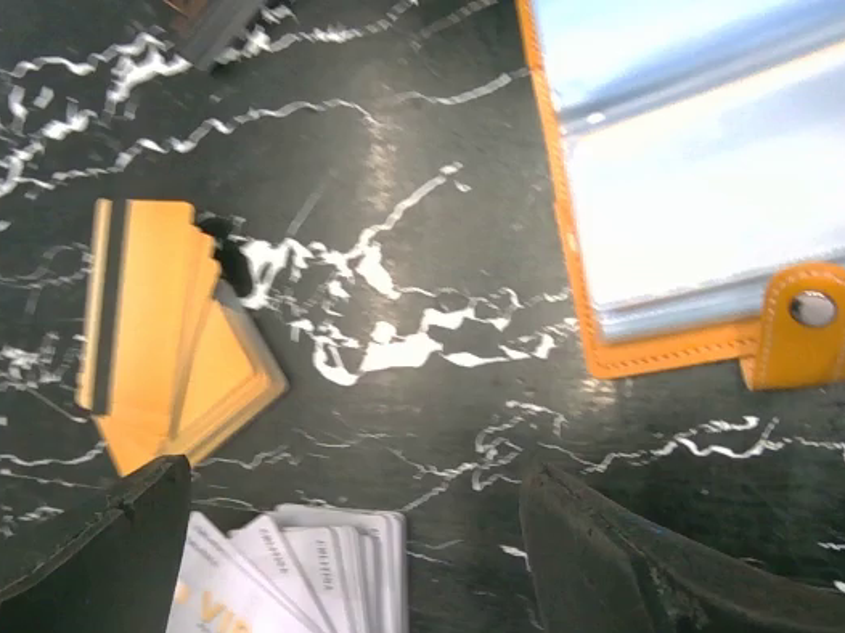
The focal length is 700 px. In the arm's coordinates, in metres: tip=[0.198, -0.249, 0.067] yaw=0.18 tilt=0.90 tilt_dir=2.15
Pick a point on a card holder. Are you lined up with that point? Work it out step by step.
Card holder: at (802, 161)
Spot straight below the gripper: (437, 442)
Error right in the picture ≈ 0.086 m
Error up in the picture ≈ 0.067 m
Picture right, in the arm's axes = (cos(yaw), sin(yaw)) = (cos(0.18), sin(0.18)) = (0.984, 0.179)
Picture up, in the arm's axes = (-sin(yaw), cos(yaw)) = (-0.179, 0.984)
Move = error right × picture right + error up × picture up = 0.086 × (0.984, 0.179) + 0.067 × (-0.179, 0.984) = (0.073, 0.081) m
New position = tip + move = (0.198, -0.249) + (0.073, 0.081) = (0.271, -0.168) m
Length of the move = √(0.073² + 0.081²) = 0.109 m
Lined up (within 0.02 m)? 0.109 ≥ 0.02, so no
